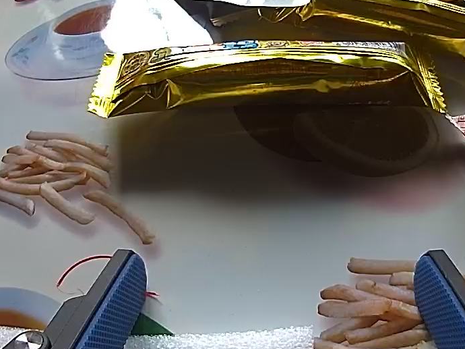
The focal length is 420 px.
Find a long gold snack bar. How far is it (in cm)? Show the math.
Pixel: (269, 71)
Edge pixels: (265, 40), (266, 102)
Size in the image = sqrt((266 - 265)**2 + (102 - 40)**2) = 62 px
True size ~ 2.3 cm
Depth = focal length * true size / size in the image = 420 * 2.3 / 62 = 15.6 cm
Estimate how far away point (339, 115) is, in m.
0.158
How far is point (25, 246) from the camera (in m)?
0.124
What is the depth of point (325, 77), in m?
0.144
